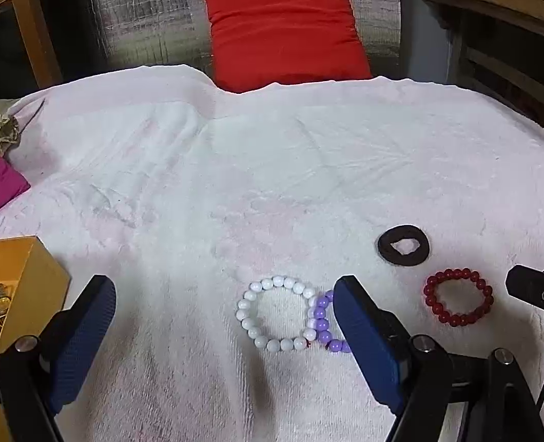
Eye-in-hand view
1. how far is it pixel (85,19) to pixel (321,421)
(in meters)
~1.126 m
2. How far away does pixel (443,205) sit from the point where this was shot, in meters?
~0.302 m
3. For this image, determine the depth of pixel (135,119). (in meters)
~0.484 m
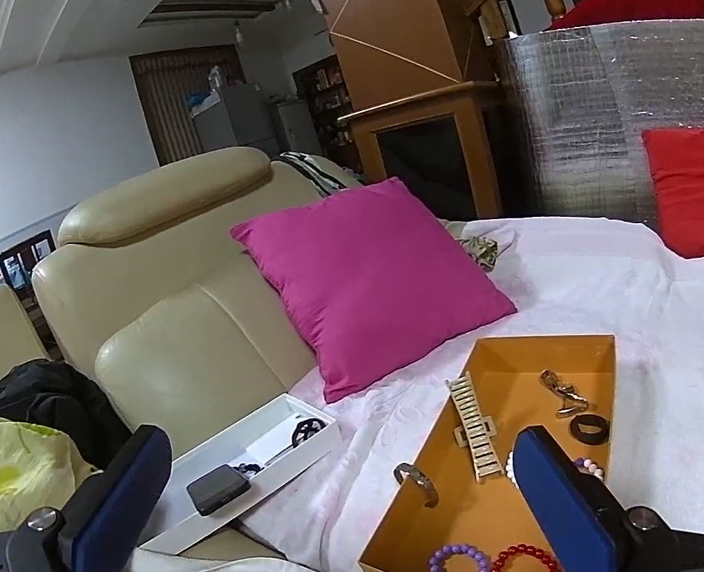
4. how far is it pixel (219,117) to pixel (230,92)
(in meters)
~0.302 m
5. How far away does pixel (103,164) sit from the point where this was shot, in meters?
~3.612 m
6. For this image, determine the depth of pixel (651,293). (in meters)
~0.647 m
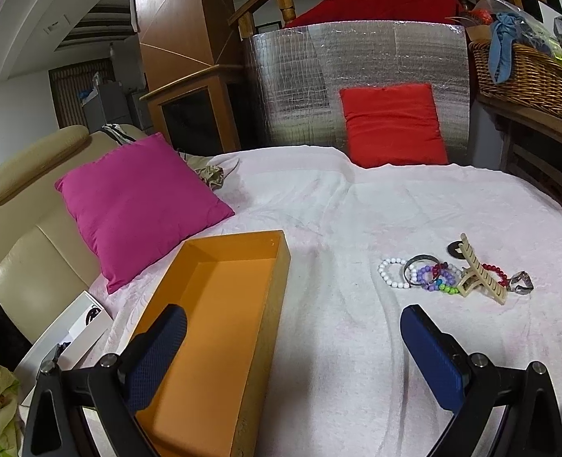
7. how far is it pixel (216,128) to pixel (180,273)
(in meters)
~0.772 m
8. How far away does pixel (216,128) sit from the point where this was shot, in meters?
~1.003 m
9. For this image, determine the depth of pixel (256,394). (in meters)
~0.233 m
